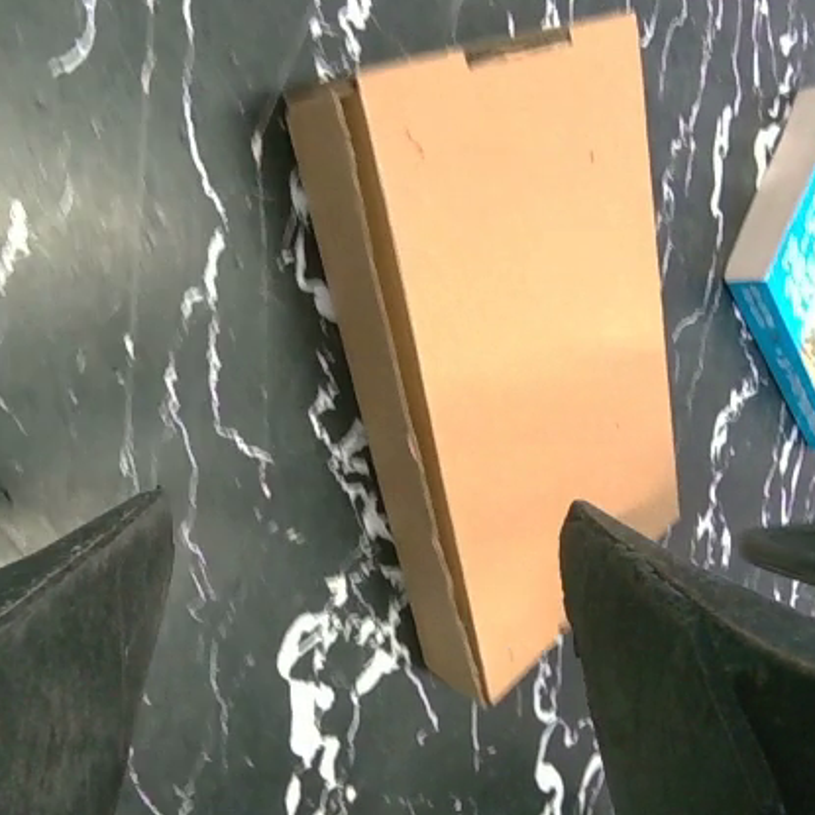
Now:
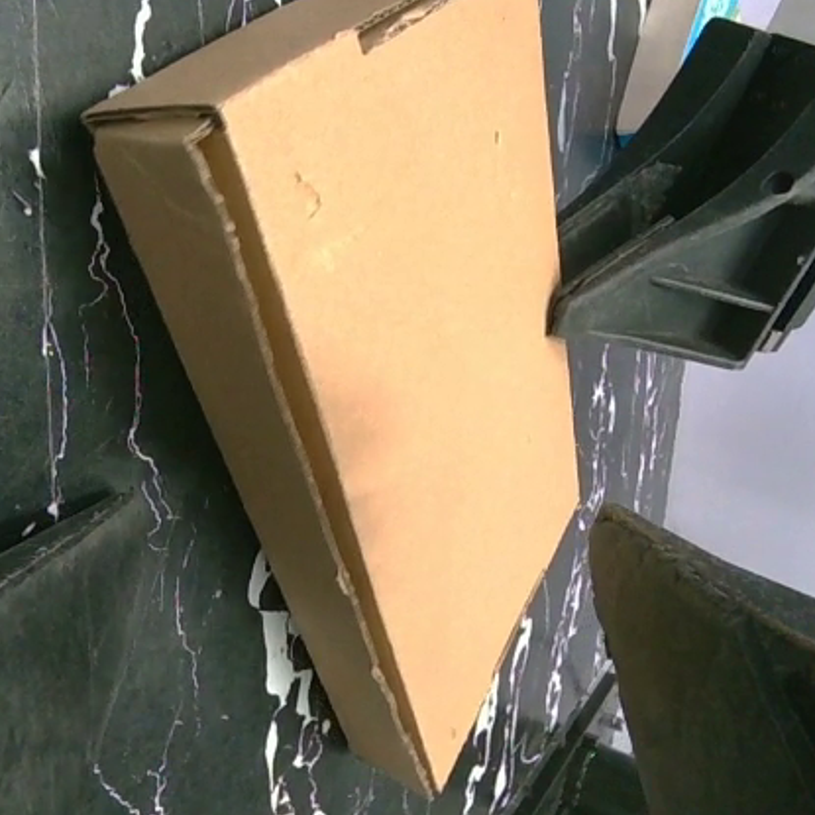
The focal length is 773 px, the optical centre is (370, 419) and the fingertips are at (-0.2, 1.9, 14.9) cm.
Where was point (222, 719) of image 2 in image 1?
[246, 765]
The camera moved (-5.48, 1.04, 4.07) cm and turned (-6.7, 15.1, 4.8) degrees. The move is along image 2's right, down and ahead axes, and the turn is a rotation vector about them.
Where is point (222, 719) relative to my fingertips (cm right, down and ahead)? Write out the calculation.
Match in image 1: (246, 765)
Lens distortion: small
Without the rotation = (246, 765) rotated by (6.7, -15.1, -4.8) degrees = (62, 700)
Parallax in x = 62 - 222 = -160 px
Pixels from centre = 62 - 370 = -308 px
Depth = (focal length * move right - pixels from centre * move ahead) / parallax = (773 * (-5.48) - (-308) * 4.07) / (-160) = (-4236.04 - (-1253.56)) / (-160) = -2982.48 / (-160) = 18.6 cm
Right of the camera = (x - centre x) * depth / focal length = (222 - 370) * 18.6 / 773 = -3.6 cm
Down from the camera = (y - centre y) * depth / focal length = (719 - 419) * 18.6 / 773 = 7.2 cm
From the fingertips = (right, down, depth) - fingertips = (-3.6, 7.2, 18.6) - (-0.2, 1.9, 14.9) = (-3.4, 5.3, 3.7) cm
Is that point where the fingertips would close? no
